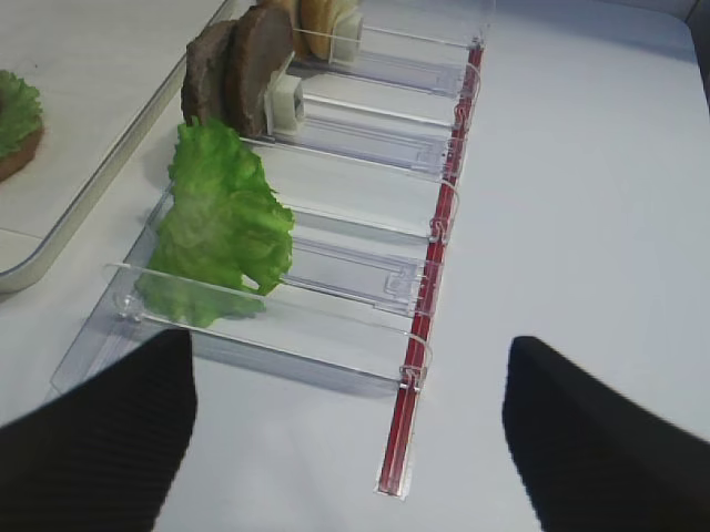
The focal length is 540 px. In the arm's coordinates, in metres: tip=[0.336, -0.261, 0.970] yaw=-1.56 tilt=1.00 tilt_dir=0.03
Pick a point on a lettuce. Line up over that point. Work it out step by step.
Lettuce: pixel (223, 222)
Spot straight below the gripper: (365, 509)
Error right in the image ≈ -0.073 m
Error up in the image ≈ 0.128 m
Image right, in the arm's axes = (cos(yaw), sin(yaw)) = (cos(-1.56), sin(-1.56)) = (0.011, -1.000)
Image up, in the arm's axes = (-sin(yaw), cos(yaw)) = (1.000, 0.011)
Move = error right * image right + error up * image up = -0.073 * (0.011, -1.000) + 0.128 * (1.000, 0.011) = (0.127, 0.074) m
Goal = tip + move = (0.336, -0.261) + (0.127, 0.074) = (0.463, -0.187) m
Distance to move = sqrt(0.127^2 + 0.074^2) = 0.147 m
Lined up before moving (within 0.02 m)? 0.147 >= 0.02, so no
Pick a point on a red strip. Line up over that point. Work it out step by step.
Red strip: pixel (428, 320)
Spot straight below the gripper: (365, 509)
Error right in the image ≈ 0.039 m
Error up in the image ≈ 0.104 m
Image right, in the arm's axes = (cos(yaw), sin(yaw)) = (cos(-1.56), sin(-1.56)) = (0.011, -1.000)
Image up, in the arm's axes = (-sin(yaw), cos(yaw)) = (1.000, 0.011)
Move = error right * image right + error up * image up = 0.039 * (0.011, -1.000) + 0.104 * (1.000, 0.011) = (0.104, -0.038) m
Goal = tip + move = (0.336, -0.261) + (0.104, -0.038) = (0.440, -0.299) m
Distance to move = sqrt(0.104^2 + (-0.038)^2) = 0.111 m
Lined up before moving (within 0.02 m)? 0.111 >= 0.02, so no
